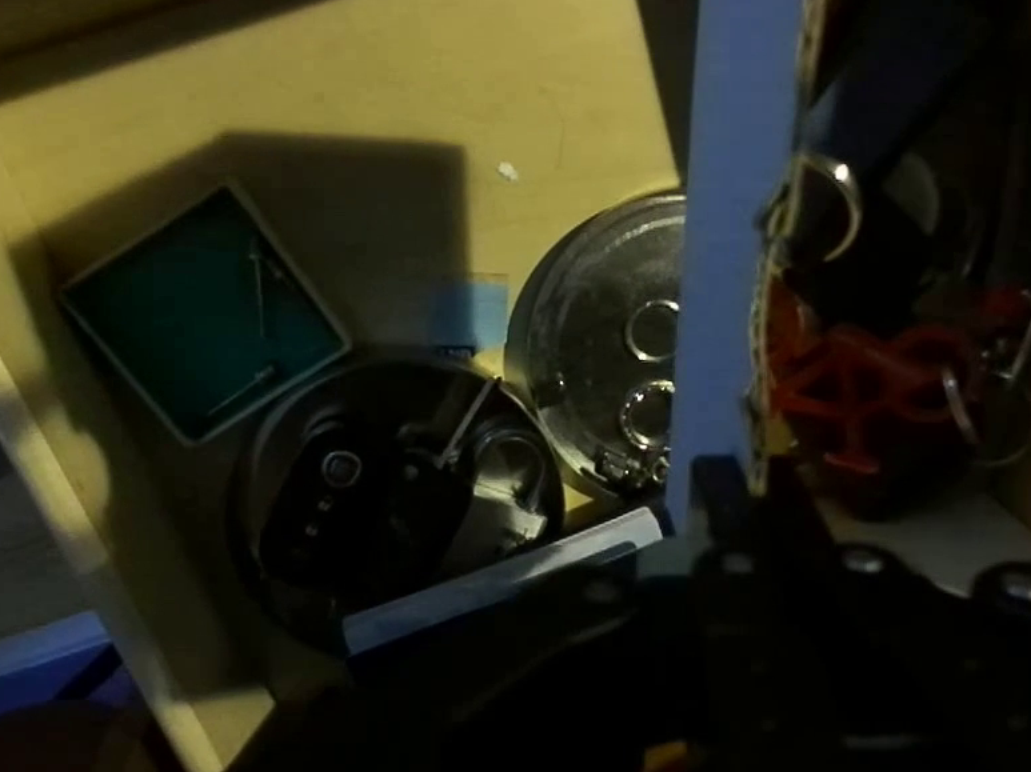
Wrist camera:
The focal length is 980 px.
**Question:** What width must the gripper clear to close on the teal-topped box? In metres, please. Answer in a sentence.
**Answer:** The real width of the teal-topped box is roughly 0.071 m.

